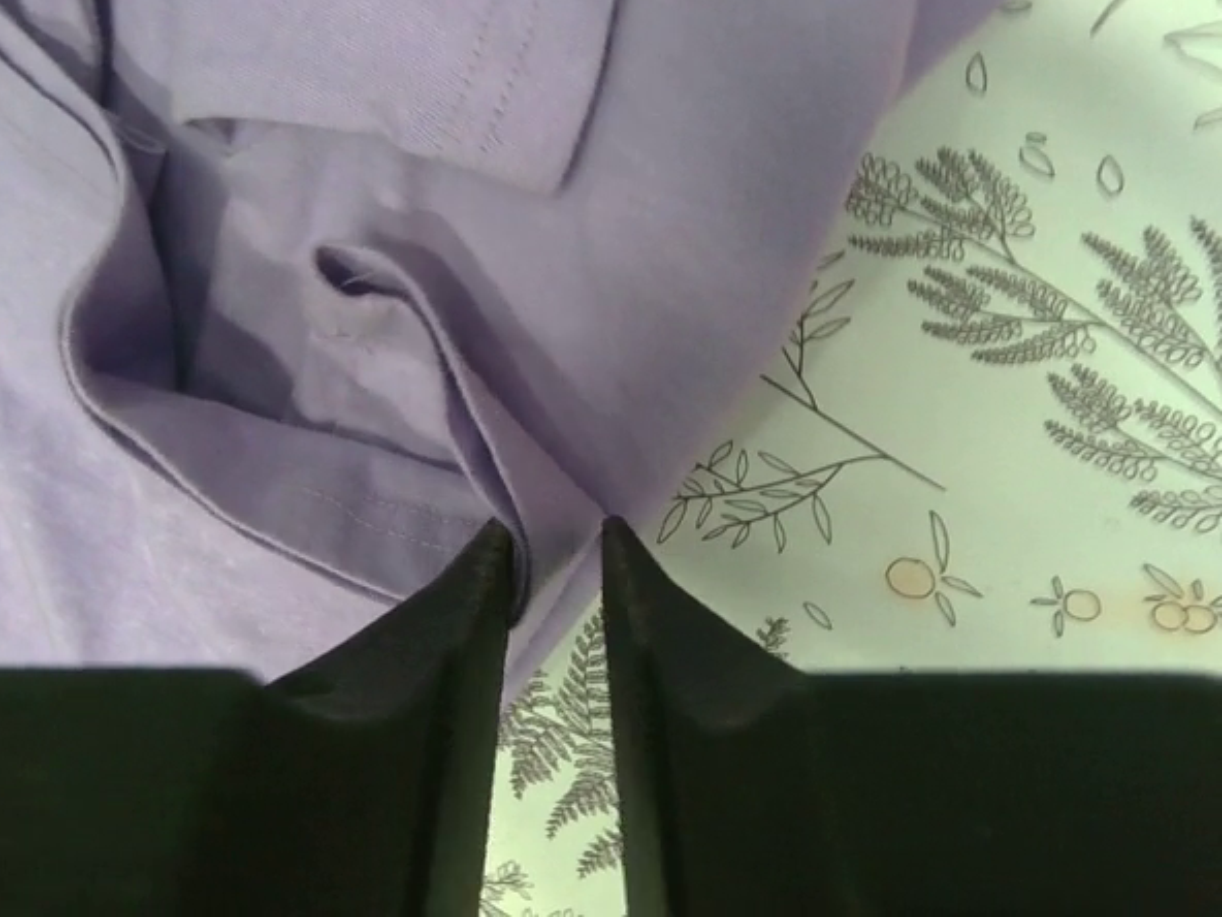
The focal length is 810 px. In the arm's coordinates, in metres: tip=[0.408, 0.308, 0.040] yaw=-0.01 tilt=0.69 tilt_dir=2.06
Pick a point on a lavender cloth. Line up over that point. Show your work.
Lavender cloth: pixel (420, 236)
Spot straight below the gripper: (554, 534)
Gap right in the picture: about -0.030 m
Gap up in the picture: about 0.053 m
Picture right, in the arm's axes = (cos(yaw), sin(yaw)) = (cos(-0.01), sin(-0.01)) = (1.000, -0.010)
Picture up, in the arm's axes = (-sin(yaw), cos(yaw)) = (0.010, 1.000)
Move = gap right * picture right + gap up * picture up = -0.030 * (1.000, -0.010) + 0.053 * (0.010, 1.000) = (-0.029, 0.053) m
New position = tip + move = (0.408, 0.308) + (-0.029, 0.053) = (0.379, 0.361) m
Length of the move = sqrt((-0.029)^2 + 0.053^2) = 0.060 m
Lined up before moving (within 0.02 m)? 0.060 >= 0.02, so no
